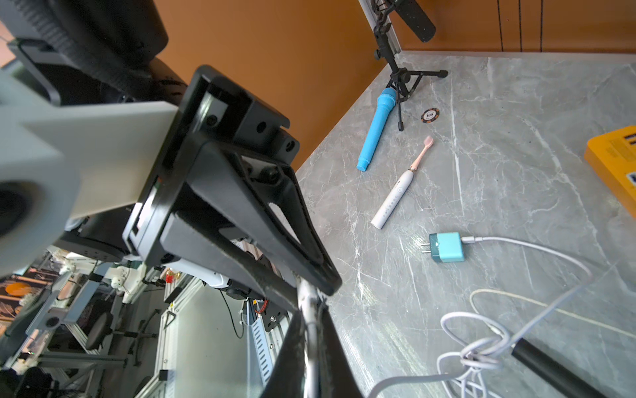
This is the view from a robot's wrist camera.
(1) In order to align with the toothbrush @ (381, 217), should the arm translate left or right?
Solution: Right, no doubt.
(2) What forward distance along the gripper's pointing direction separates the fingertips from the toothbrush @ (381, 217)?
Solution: Around 337 millimeters to go.
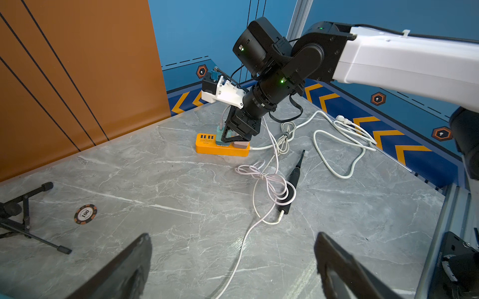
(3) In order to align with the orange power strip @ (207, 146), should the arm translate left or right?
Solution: Left, no doubt.
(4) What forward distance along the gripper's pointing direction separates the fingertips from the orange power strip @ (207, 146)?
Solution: Around 364 millimeters to go.
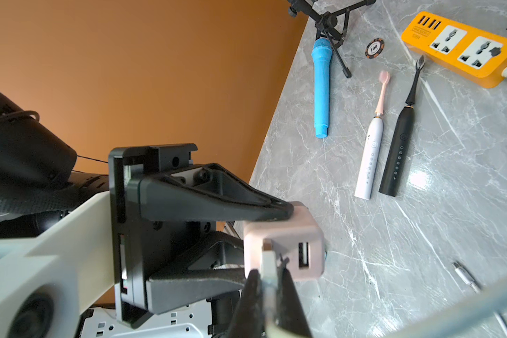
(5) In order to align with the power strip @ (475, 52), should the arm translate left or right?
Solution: Right, no doubt.
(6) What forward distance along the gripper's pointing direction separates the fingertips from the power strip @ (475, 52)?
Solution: Around 267 millimeters to go.
